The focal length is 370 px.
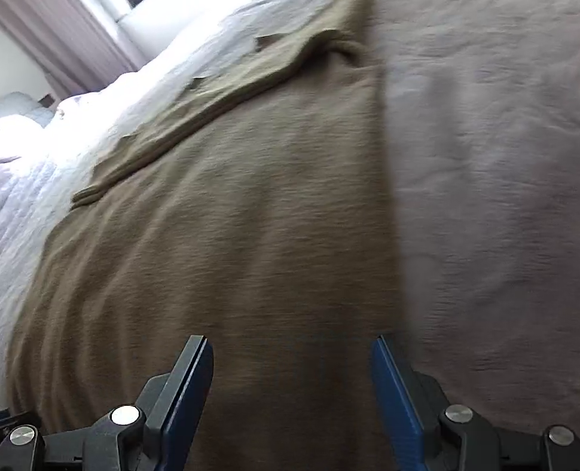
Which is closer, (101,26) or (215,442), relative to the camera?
(215,442)

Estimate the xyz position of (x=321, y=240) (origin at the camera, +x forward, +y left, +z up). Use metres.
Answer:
(0.147, -0.013, -0.002)

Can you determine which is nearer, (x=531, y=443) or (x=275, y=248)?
(x=531, y=443)

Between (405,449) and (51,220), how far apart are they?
721 millimetres

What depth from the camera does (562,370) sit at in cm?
8.1

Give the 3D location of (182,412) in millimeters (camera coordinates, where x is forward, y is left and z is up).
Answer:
(80, 27, -44)

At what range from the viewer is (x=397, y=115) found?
16.8 centimetres

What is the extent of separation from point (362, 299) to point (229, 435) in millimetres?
76

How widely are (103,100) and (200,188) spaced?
5.267 feet

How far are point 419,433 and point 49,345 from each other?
283mm

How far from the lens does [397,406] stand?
81 mm

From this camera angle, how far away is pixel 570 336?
0.084 m

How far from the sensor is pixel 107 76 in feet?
6.843

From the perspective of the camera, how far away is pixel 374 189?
0.483 ft

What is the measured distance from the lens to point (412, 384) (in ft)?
0.274

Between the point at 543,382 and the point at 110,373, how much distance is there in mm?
206

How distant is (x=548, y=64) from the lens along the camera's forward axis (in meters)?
0.124

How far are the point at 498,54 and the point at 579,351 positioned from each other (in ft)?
0.478

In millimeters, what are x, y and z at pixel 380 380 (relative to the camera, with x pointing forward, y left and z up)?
(98, -26, -42)

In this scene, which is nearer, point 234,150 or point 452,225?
point 452,225

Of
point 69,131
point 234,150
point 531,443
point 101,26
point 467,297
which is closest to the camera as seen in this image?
point 531,443

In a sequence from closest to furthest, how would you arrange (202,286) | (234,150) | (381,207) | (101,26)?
(381,207), (202,286), (234,150), (101,26)

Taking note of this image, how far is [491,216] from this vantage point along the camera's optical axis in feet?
0.378
